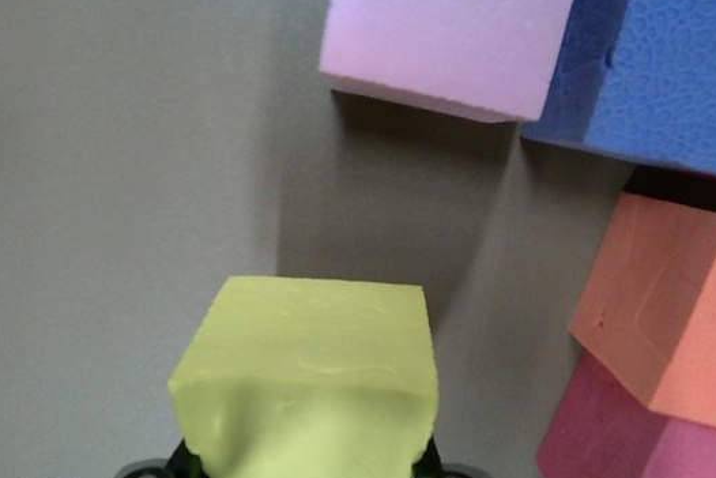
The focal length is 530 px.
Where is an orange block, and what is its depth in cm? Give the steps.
Pixel: (684, 315)
Endpoints: (665, 415), (714, 212)
Size in the image = √((714 - 665)² + (415 - 212)²) = 209 px
True size ≈ 6.0 cm
Distance from the camera = focal length × true size / size in the image = 530 × 6.0 / 209 = 15.2 cm
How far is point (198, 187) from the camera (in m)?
0.204
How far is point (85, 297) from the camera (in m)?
0.217
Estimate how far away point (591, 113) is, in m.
0.137
